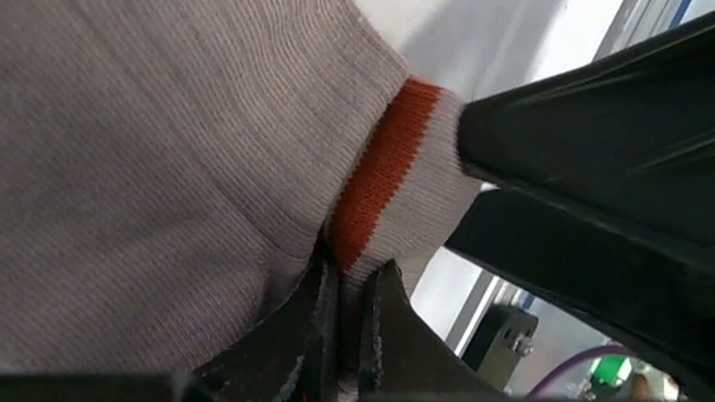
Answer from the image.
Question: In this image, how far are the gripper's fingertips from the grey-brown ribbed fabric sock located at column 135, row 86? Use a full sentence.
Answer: The grey-brown ribbed fabric sock located at column 135, row 86 is located 7.4 centimeters from the end effector's fingertips.

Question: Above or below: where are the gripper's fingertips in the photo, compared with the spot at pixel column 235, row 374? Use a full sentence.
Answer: The gripper's fingertips appear above the spot at pixel column 235, row 374 in the photo.

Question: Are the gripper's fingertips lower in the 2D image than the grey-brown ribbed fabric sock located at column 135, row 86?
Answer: Yes.

